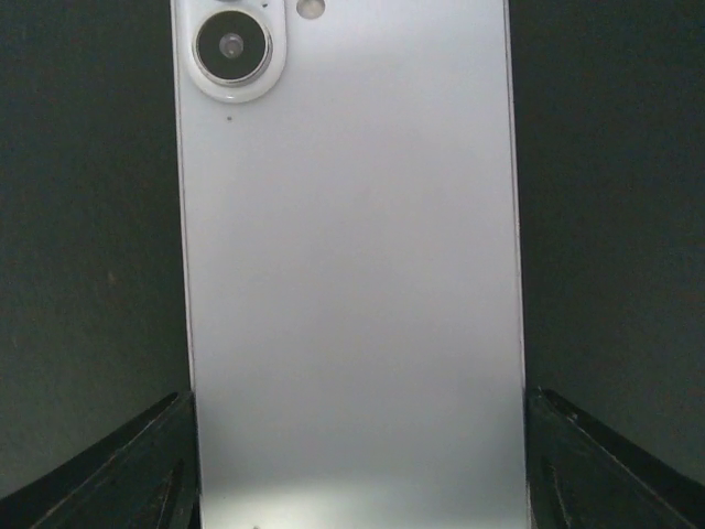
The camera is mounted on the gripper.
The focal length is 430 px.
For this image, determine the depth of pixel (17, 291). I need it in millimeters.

The camera is 97 millimeters from pixel (17, 291).

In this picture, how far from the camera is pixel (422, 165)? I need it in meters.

Roughly 0.089 meters from the viewpoint.

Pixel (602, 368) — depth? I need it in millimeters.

Estimated at 97 millimeters.

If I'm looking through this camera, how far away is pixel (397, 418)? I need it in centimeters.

I'd estimate 9.0 centimeters.

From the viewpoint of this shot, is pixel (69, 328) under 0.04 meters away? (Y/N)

N.

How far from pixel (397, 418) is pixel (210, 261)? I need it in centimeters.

About 5.1 centimeters, straight-line.

